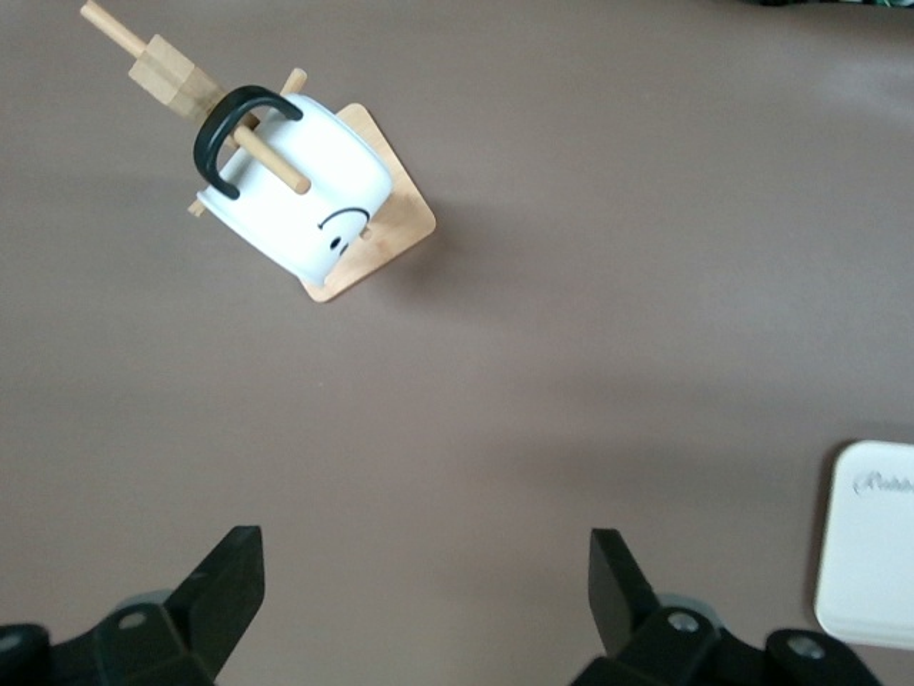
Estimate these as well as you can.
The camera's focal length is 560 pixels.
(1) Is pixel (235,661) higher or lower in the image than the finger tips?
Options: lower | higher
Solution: lower
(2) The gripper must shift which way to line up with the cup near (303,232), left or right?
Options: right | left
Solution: left
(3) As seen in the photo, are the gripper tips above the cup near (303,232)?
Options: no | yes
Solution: no
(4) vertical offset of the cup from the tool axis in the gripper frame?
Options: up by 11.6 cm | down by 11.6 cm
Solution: up by 11.6 cm
